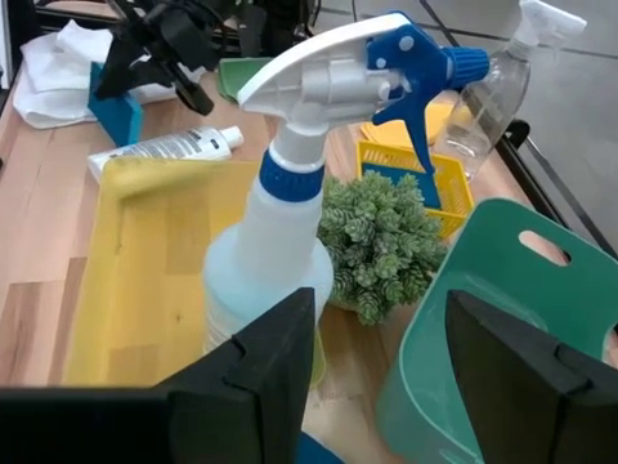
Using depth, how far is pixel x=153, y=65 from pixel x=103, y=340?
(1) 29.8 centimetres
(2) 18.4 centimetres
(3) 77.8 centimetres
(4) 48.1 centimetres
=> (1)
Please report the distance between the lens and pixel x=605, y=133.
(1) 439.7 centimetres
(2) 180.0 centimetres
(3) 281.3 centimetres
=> (3)
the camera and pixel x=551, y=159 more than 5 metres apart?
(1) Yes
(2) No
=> (2)
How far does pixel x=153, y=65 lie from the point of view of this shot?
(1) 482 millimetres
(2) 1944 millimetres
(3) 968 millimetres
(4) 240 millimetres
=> (1)
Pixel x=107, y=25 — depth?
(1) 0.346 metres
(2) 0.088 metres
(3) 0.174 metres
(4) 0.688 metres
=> (4)
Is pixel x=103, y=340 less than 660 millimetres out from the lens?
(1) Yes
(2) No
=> (1)
